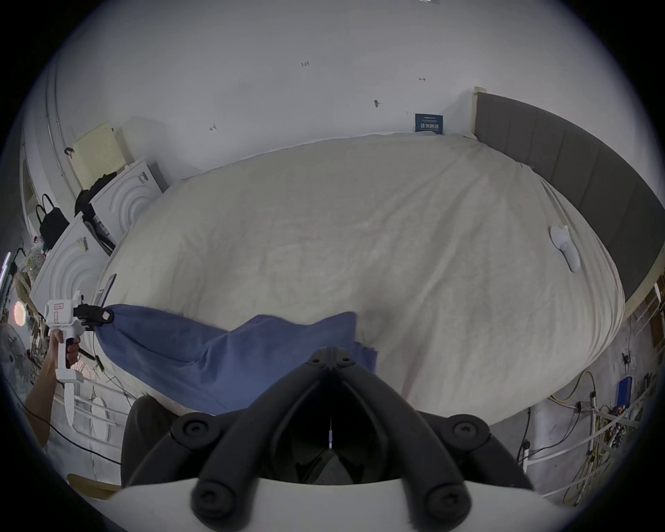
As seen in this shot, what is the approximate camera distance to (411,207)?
0.398 m

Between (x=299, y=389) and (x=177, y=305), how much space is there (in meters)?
0.400

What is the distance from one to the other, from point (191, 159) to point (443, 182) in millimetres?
1520

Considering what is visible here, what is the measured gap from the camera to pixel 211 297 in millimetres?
322

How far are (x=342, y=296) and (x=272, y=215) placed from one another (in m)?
0.288

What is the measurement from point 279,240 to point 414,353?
0.317 m

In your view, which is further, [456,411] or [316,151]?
[316,151]

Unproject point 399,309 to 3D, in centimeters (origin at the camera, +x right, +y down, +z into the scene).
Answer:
(9.4, 6.0, 26.1)

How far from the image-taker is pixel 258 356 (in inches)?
9.19

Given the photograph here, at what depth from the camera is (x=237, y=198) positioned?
0.562 m

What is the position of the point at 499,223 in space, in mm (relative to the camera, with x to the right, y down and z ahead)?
(373, -95, 329)

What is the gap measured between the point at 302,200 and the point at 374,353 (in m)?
0.398

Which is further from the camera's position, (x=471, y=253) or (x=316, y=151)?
(x=316, y=151)

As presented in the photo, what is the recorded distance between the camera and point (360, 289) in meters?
0.292

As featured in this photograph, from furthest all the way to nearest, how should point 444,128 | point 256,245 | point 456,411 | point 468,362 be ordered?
1. point 444,128
2. point 256,245
3. point 468,362
4. point 456,411

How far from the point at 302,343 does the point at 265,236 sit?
0.256m

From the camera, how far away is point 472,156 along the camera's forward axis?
0.556 m

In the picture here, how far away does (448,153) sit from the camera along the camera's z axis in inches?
22.86

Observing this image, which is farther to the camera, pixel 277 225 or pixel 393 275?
pixel 277 225

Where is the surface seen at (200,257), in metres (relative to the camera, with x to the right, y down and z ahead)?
(-0.317, -0.021, 0.404)

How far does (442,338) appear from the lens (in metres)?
0.222

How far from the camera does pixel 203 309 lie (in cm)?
30.7

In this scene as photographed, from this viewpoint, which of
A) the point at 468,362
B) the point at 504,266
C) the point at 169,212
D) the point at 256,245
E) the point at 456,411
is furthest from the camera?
the point at 169,212
